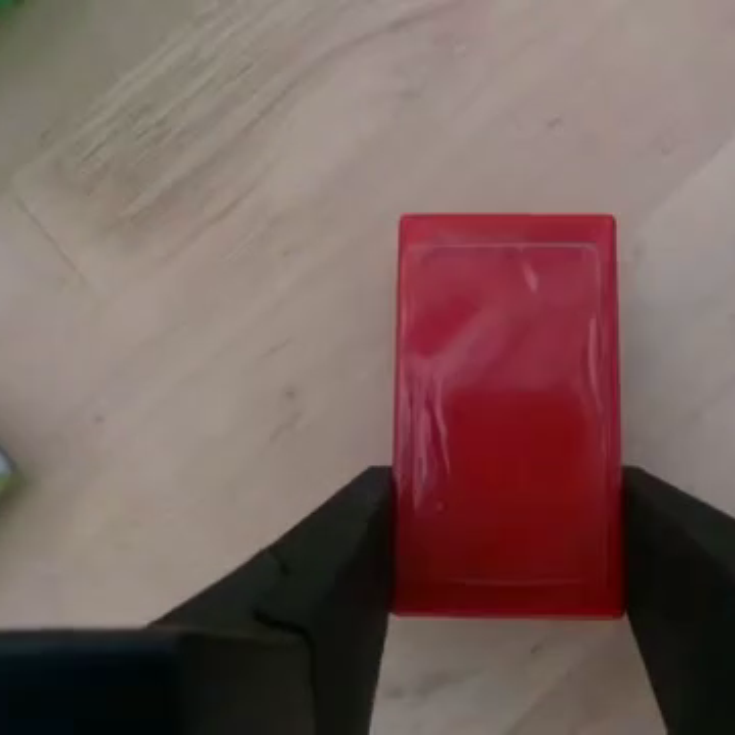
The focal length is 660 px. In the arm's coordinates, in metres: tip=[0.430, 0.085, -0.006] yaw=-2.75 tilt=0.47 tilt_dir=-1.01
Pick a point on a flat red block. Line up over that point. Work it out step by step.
Flat red block: at (509, 409)
Going straight down, the gripper lands at: (499, 490)
Offset right in the picture ≈ 0.002 m
Offset up in the picture ≈ 0.012 m
Picture right, in the arm's axes = (cos(yaw), sin(yaw)) = (cos(-2.75), sin(-2.75)) = (-0.924, -0.382)
Picture up, in the arm's axes = (-sin(yaw), cos(yaw)) = (0.382, -0.924)
Move = offset right * picture right + offset up * picture up = 0.002 * (-0.924, -0.382) + 0.012 * (0.382, -0.924) = (0.003, -0.012) m
Target = tip + move = (0.430, 0.085) + (0.003, -0.012) = (0.433, 0.073) m
Distance to move = sqrt(0.003^2 + (-0.012)^2) = 0.012 m
Lined up before moving (within 0.02 m)? 0.012 < 0.02, so yes
